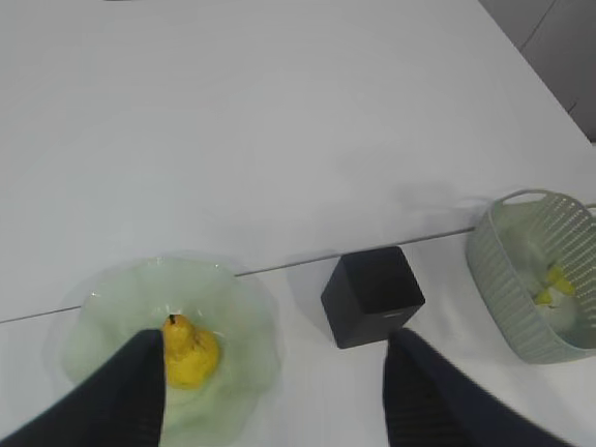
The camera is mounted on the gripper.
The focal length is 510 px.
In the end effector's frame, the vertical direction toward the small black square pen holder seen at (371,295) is down.
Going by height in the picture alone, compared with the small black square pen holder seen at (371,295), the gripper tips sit lower.
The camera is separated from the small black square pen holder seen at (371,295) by 540 millimetres.
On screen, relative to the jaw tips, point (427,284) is higher.
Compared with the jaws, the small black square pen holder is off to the right.
